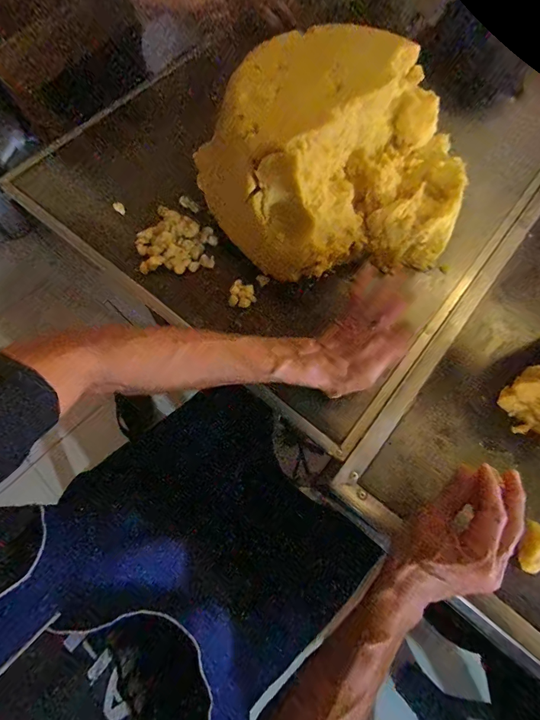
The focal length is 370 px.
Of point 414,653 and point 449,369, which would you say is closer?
point 449,369

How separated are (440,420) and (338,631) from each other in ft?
0.826

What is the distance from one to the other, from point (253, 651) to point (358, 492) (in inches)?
7.29

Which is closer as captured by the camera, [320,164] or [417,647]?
[320,164]

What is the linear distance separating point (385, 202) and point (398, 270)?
93 mm

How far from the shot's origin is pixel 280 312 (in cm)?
49.6

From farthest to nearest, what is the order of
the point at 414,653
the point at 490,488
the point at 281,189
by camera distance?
the point at 414,653, the point at 281,189, the point at 490,488

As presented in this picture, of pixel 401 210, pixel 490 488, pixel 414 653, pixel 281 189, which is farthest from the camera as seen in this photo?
pixel 414 653

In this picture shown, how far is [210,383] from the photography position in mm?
394

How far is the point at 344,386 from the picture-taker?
1.414 ft

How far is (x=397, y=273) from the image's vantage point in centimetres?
51.2

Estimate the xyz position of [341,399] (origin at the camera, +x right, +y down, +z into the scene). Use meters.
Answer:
(0.086, 0.048, 0.446)

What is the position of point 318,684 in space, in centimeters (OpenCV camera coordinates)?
(4.4, 29.7, 33.7)

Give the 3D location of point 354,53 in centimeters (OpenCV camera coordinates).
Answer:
(10.6, -38.5, 46.2)

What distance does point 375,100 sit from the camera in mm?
437

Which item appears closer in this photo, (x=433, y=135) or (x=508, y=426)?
(x=508, y=426)

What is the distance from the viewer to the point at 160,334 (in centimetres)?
37.2

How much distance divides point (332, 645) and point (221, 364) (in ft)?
0.956

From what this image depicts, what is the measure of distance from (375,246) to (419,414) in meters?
0.229

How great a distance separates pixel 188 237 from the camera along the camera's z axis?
1.654 ft

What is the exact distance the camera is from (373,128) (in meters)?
0.476

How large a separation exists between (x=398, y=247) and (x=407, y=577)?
0.391 metres

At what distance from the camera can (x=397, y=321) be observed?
0.487 metres
